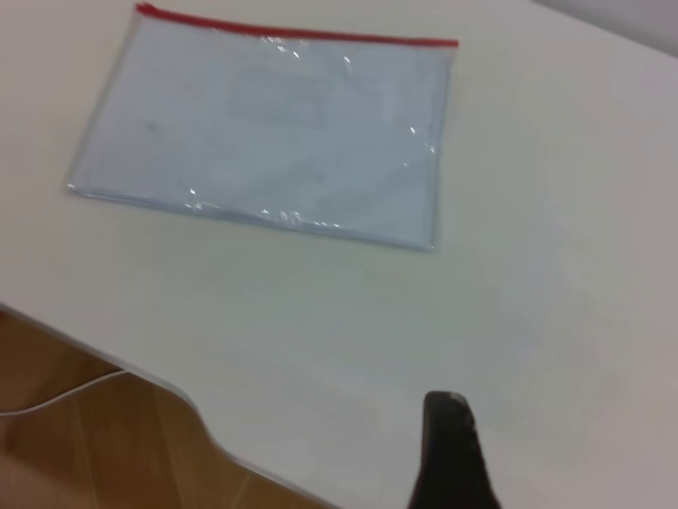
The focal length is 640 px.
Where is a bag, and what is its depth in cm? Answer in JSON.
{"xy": [265, 127], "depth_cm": 59.4}
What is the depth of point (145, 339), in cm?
48.0
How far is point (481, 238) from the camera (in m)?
0.554
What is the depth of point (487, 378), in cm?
49.1
